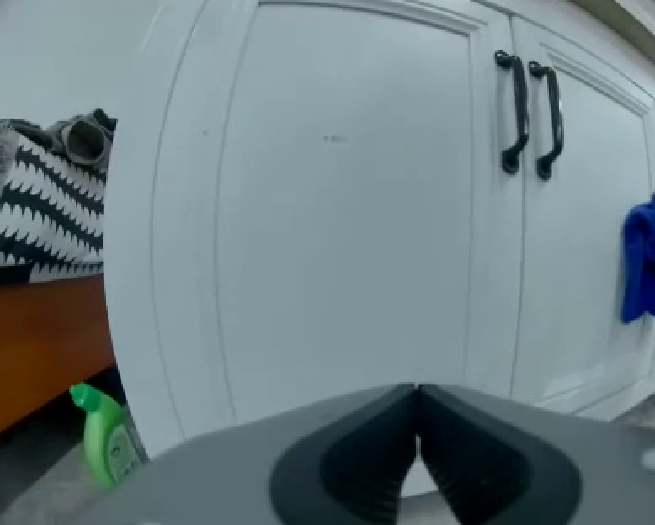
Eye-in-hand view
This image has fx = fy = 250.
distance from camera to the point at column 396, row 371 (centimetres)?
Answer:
Maybe 18.1 cm.
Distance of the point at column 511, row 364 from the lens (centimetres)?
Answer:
Around 17.5 cm.
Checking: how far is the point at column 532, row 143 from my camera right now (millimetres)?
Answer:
Around 158 mm.
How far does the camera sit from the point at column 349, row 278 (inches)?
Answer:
Its depth is about 7.0 in.
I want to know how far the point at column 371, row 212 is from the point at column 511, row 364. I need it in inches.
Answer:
7.1 in
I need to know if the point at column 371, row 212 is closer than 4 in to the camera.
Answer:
No
